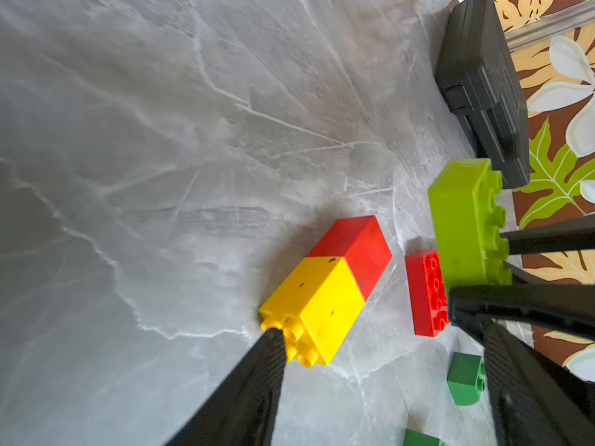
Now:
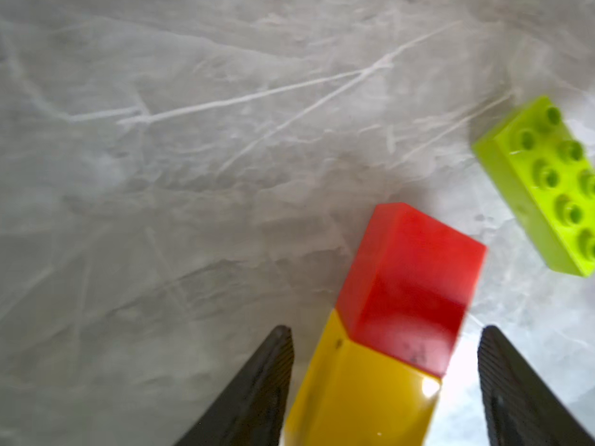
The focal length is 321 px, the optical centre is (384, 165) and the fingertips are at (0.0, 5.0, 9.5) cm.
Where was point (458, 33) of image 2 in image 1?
[379, 148]
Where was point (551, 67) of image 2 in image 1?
[407, 185]
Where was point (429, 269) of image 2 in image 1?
[373, 244]
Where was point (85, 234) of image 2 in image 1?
[201, 155]
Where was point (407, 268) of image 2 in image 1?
[366, 241]
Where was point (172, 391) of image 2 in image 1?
[215, 276]
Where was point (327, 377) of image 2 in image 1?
[325, 274]
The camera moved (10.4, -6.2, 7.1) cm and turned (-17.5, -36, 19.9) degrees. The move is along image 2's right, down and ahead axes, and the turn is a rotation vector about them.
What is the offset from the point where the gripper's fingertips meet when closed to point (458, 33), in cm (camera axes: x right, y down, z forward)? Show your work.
Match in image 1: (379, 148)
Lens distortion: small
Corrected for the turn = (379, 148) rotated by (17.5, 36, -19.9) degrees = (586, -12)
Parallax in x = 586 - 458 = 128 px
Pixels from centre = 586 - 384 = 202 px
Depth = (focal length · move right - pixels from centre · move ahead) / parallax = (321 · 10.4 - 202 · 7.1) / 128 = (3338.4 - 1434.2) / 128 = 1904.2 / 128 = 14.9 cm
Right of the camera ≈ 3.5 cm
Down from the camera ≈ -5.8 cm
From the fingertips = (right, down, depth) - fingertips = (3.5, -5.8, 14.9) - (0.0, 5.0, 9.5) = (3.5, -10.8, 5.4) cm
Would the fingertips close on that exact spot? no
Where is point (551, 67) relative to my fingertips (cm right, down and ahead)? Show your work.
Match in image 1: (407, 185)
Lens distortion: small
Corrected for the turn = (407, 185) rotated by (17.5, 36, -19.9) degrees = (644, 17)
Parallax in x = 644 - 551 = 93 px
Pixels from centre = 644 - 384 = 260 px
Depth = (focal length · move right - pixels from centre · move ahead) / parallax = (321 · 10.4 - 260 · 7.1) / 93 = (3338.4 - 1846) / 93 = 1492.4 / 93 = 16.0 cm
Right of the camera ≈ 8.3 cm
Down from the camera ≈ -4.6 cm
From the fingertips = (right, down, depth) - fingertips = (8.3, -4.6, 16.0) - (0.0, 5.0, 9.5) = (8.3, -9.6, 6.5) cm
Would the fingertips close on that exact spot? no
